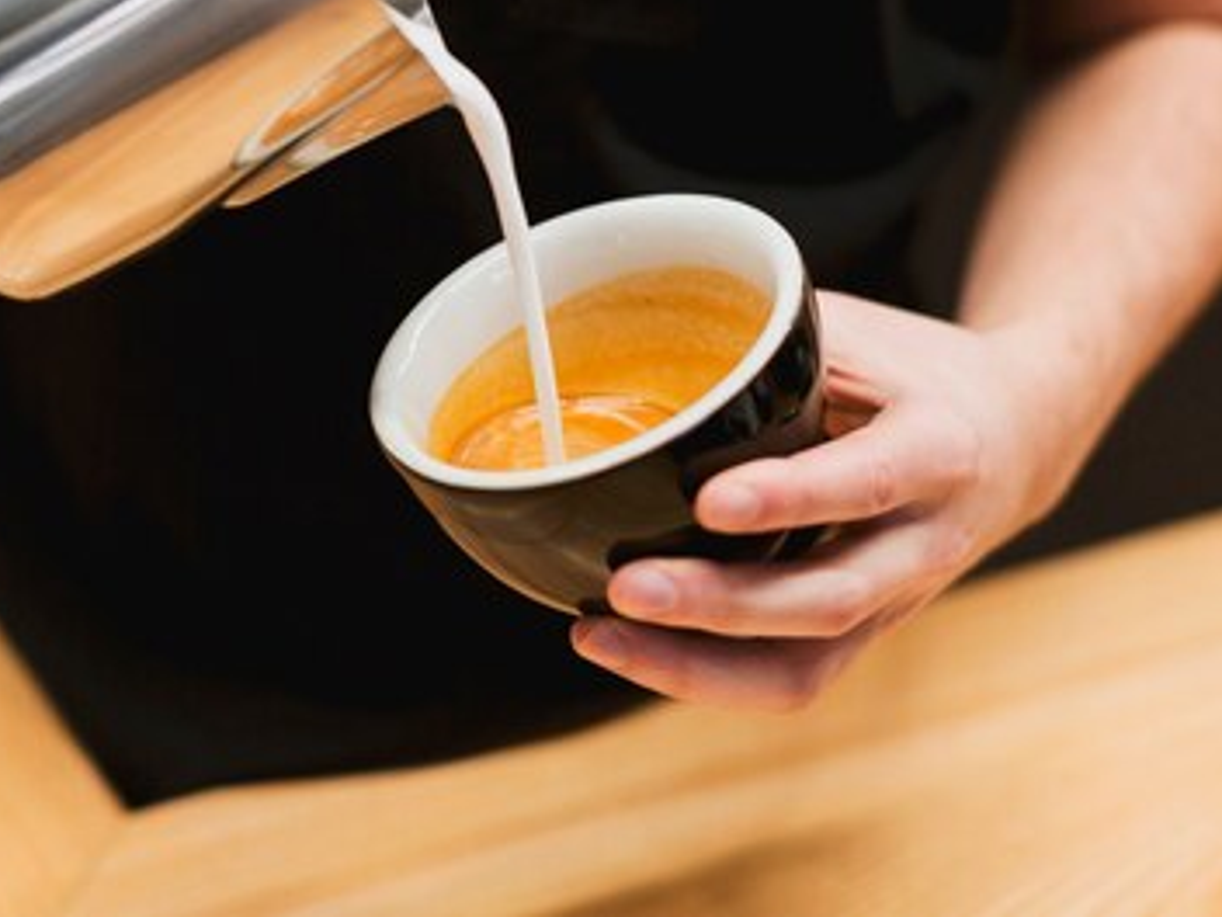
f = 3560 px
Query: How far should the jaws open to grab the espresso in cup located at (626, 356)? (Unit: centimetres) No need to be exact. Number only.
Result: 9
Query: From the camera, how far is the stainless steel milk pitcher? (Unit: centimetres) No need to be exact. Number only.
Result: 69
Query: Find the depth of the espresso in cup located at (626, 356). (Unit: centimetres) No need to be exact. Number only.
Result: 77
